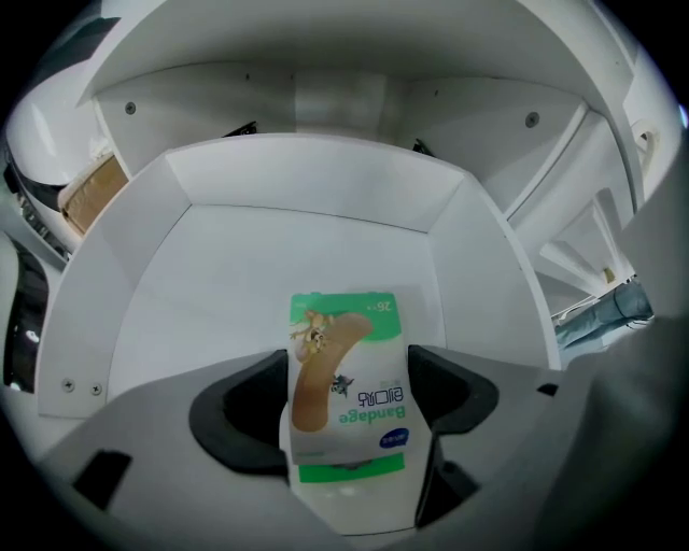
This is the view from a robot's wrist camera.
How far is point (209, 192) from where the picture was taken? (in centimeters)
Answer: Approximately 15.2 centimeters.
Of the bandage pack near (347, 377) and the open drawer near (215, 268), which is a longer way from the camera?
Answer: The open drawer is deeper.
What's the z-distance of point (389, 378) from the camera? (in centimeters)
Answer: Looks like 8.8 centimeters.
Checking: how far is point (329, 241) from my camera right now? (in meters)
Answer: Roughly 0.160 meters.
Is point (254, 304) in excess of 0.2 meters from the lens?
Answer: no
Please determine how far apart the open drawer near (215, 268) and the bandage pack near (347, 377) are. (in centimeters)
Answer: About 14.9 centimeters.
